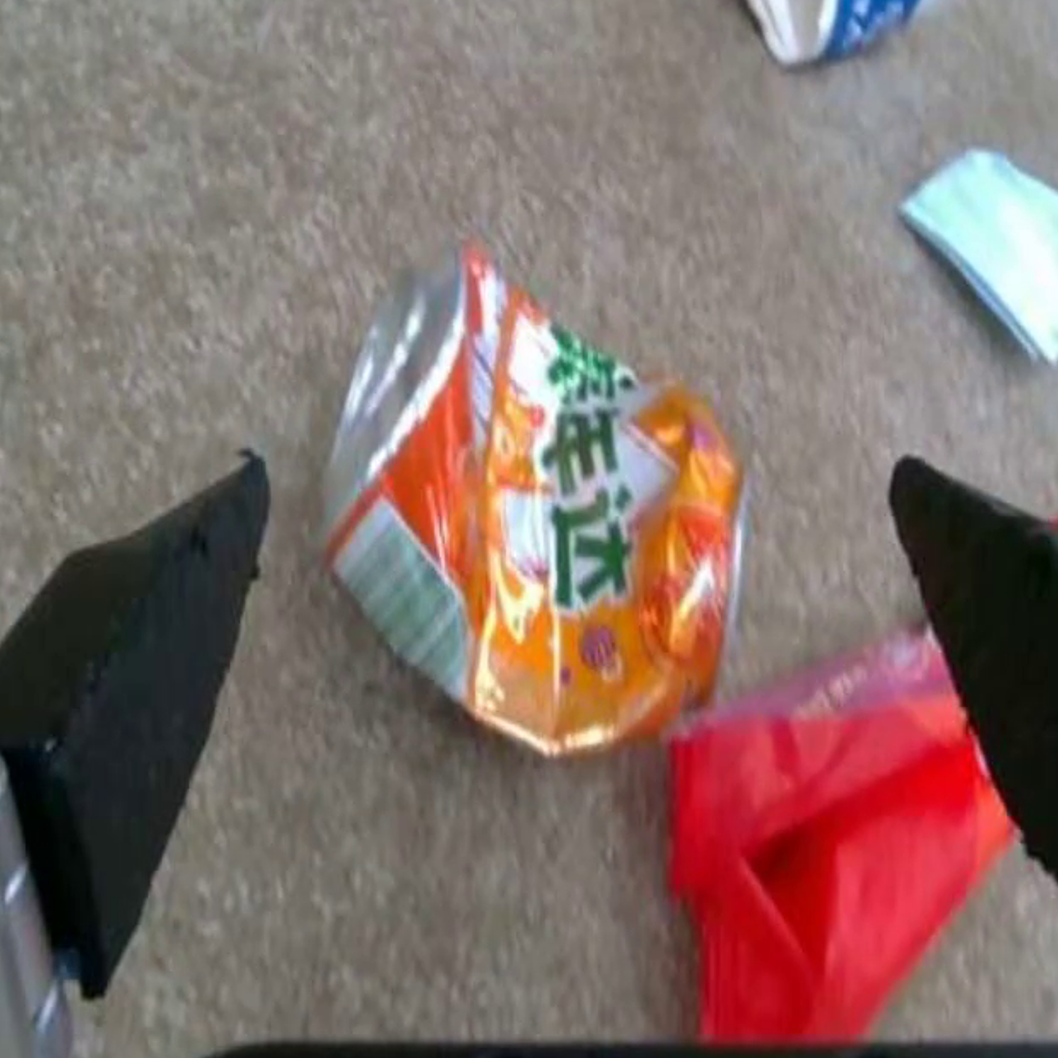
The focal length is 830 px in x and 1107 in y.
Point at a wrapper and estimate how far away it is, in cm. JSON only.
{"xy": [822, 842], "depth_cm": 19.7}
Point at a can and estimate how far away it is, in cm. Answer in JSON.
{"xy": [535, 554], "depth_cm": 21.0}
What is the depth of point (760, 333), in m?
0.318
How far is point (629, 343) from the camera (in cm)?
28.7
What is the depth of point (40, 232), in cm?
21.9
